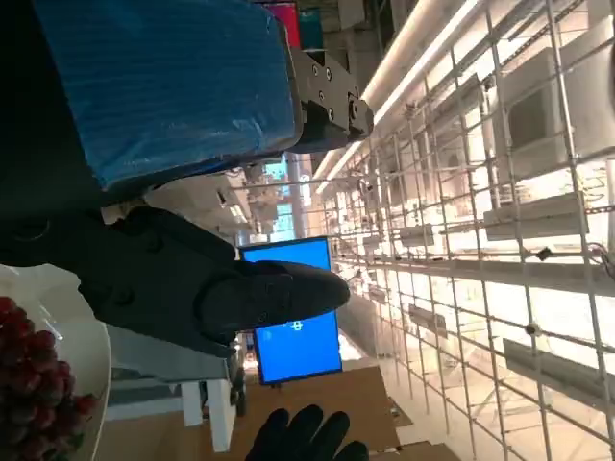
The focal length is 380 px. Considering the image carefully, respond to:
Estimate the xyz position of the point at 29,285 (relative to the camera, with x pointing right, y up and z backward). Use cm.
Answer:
(-26.6, -5.1, -35.8)

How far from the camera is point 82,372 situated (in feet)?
1.321

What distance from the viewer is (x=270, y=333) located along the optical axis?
4.594 feet

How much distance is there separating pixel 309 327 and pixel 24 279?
1.149 meters

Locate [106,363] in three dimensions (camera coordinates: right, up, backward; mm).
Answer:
(-223, -146, -416)

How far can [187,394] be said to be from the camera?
1202 millimetres

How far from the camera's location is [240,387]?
5.096 feet

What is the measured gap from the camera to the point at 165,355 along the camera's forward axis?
1113mm

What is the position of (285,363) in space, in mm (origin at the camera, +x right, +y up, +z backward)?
(-76, -489, -1408)

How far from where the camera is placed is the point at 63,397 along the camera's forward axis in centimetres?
32.6

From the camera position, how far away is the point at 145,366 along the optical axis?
3.627 feet

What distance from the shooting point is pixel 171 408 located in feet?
3.942

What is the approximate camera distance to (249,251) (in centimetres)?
140.3

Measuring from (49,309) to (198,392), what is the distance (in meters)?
0.940
